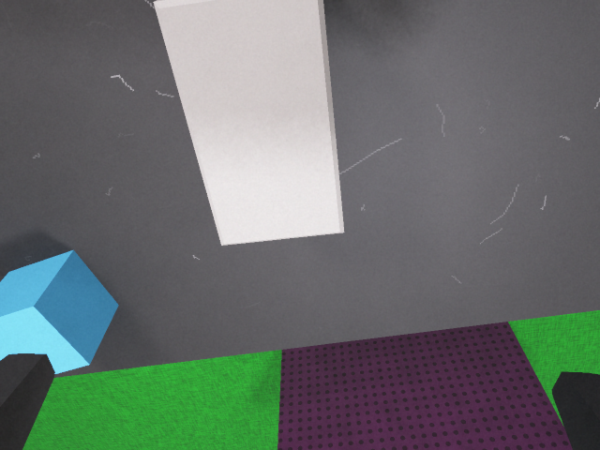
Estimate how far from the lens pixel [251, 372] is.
About 64.8 inches.

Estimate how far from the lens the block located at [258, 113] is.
About 5.0 inches.

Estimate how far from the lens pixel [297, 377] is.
About 54.8 inches.

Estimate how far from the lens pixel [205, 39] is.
About 4.6 inches.

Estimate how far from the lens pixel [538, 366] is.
About 64.0 inches.

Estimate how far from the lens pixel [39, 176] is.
About 8.2 inches.

